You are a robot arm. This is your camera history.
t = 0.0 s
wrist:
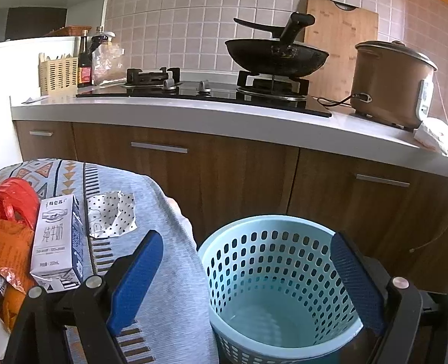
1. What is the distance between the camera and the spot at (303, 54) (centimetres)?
Approximately 48.9cm.
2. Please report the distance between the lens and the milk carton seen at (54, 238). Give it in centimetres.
Approximately 20.4cm.
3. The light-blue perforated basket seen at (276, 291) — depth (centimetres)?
Approximately 47.7cm.
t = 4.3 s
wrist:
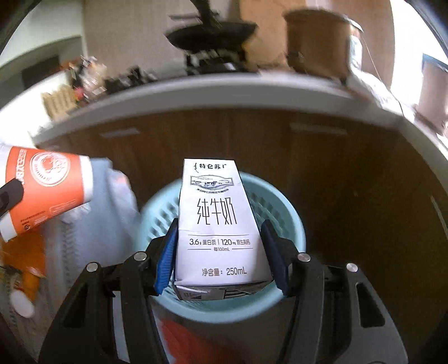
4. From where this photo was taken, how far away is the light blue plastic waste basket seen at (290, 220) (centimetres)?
Approximately 25.3cm.
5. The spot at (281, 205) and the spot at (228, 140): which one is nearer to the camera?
The spot at (281, 205).
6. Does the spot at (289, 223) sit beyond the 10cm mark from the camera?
Yes.
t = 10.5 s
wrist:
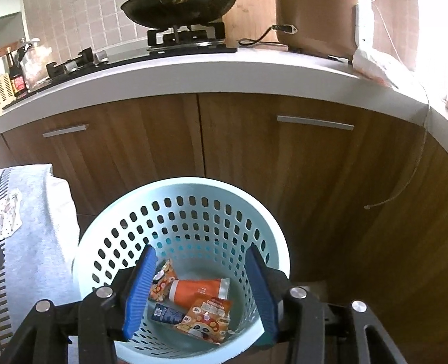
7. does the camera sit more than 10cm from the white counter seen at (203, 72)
Yes.
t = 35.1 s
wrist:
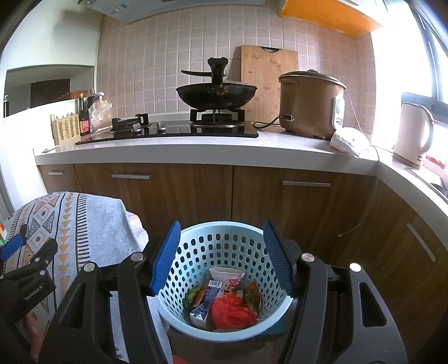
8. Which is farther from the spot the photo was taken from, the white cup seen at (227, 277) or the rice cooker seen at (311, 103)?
The rice cooker.
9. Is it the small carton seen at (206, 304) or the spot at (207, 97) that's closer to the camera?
The small carton seen at (206, 304).
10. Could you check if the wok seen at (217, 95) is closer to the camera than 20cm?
No.
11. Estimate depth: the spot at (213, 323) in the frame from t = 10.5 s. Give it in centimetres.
Approximately 32.4cm.
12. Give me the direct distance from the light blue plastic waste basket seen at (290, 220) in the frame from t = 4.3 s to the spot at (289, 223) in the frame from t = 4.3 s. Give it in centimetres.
Approximately 0.6cm.
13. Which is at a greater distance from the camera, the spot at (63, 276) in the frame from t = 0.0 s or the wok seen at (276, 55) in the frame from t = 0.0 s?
The wok seen at (276, 55) in the frame from t = 0.0 s.
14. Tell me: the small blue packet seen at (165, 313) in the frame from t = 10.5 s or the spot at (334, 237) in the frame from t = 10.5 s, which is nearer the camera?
The small blue packet seen at (165, 313) in the frame from t = 10.5 s.
